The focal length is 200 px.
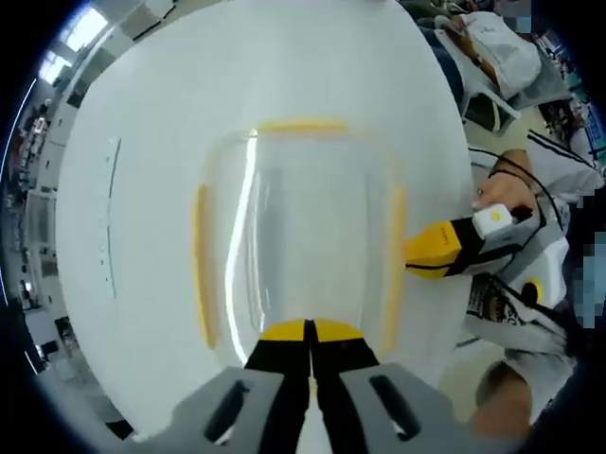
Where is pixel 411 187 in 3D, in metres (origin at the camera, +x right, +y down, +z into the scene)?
(0.113, -0.042, 0.194)

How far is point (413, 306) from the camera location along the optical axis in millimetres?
192

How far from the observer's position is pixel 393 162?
0.642 feet

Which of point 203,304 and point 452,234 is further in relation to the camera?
point 203,304

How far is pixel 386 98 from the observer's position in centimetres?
19.7

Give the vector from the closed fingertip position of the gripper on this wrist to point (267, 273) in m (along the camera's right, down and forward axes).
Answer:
(-0.039, 0.000, 0.078)

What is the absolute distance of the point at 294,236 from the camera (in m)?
0.20

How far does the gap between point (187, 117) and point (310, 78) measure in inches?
6.95

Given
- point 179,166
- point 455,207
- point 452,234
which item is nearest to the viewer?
point 452,234

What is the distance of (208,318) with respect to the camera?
20.6cm

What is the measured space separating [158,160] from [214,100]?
0.377 ft

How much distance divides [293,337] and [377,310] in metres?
0.15

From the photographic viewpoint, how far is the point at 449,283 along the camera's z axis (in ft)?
0.62

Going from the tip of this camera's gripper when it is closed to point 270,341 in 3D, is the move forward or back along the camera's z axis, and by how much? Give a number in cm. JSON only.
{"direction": "back", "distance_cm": 4.9}

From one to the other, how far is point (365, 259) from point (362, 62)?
0.26 metres

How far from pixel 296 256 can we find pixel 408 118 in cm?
21.0

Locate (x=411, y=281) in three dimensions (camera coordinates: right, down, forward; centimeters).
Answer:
(11.4, 6.1, 19.2)

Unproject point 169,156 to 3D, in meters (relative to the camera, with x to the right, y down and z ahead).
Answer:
(-0.189, -0.095, 0.213)

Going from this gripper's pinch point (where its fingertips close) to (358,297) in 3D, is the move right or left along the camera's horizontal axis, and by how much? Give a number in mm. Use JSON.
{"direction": "right", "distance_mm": 56}

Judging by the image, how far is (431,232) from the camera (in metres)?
0.12

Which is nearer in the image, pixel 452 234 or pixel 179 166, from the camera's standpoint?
pixel 452 234

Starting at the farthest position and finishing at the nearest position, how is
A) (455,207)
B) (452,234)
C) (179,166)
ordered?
(179,166) > (455,207) > (452,234)

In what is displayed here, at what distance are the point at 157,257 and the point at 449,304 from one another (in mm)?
384

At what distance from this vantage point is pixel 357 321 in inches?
7.70

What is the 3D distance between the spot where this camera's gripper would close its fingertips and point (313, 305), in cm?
8.2

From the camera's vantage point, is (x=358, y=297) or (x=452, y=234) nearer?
(x=452, y=234)

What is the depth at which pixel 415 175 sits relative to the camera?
0.19 meters
